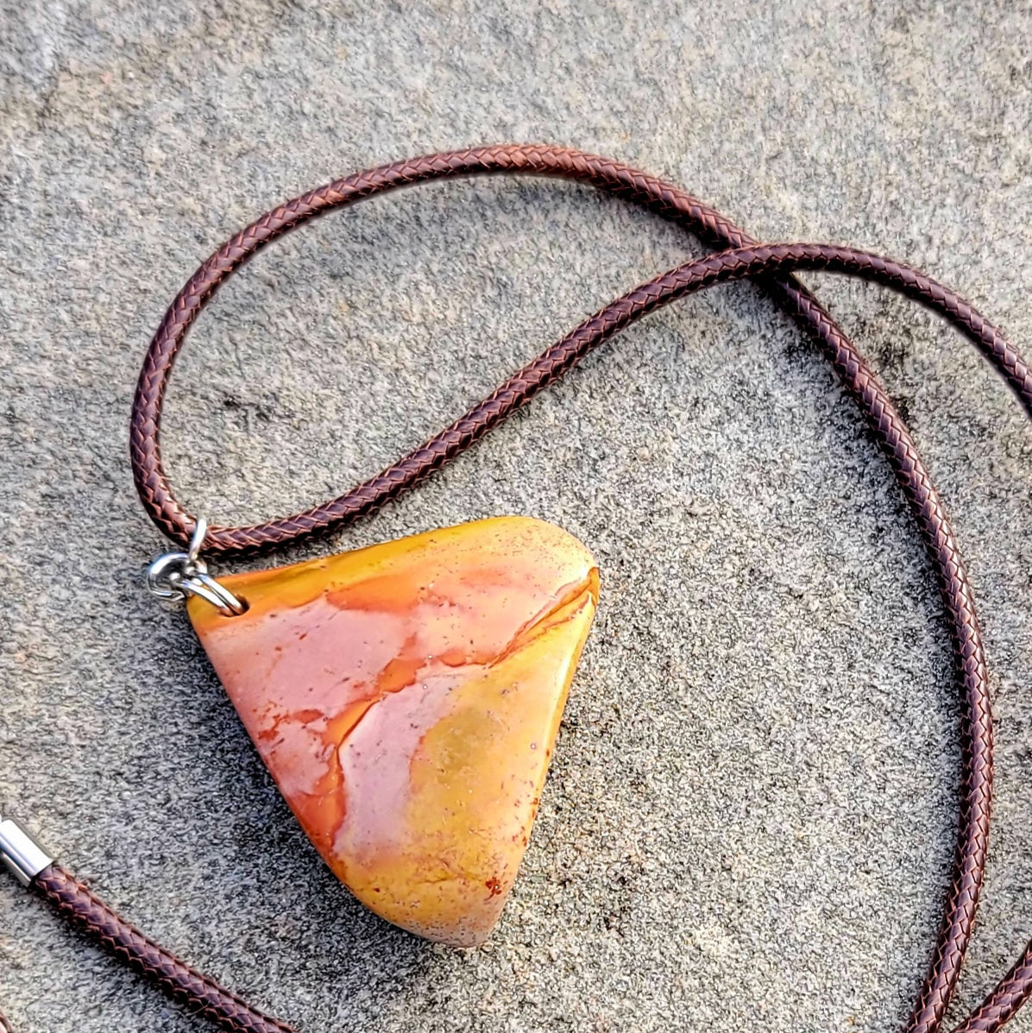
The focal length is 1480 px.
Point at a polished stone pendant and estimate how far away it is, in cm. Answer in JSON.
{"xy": [412, 706], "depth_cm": 15.1}
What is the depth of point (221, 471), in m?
0.167
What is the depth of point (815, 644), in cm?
17.1
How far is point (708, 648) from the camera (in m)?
0.170
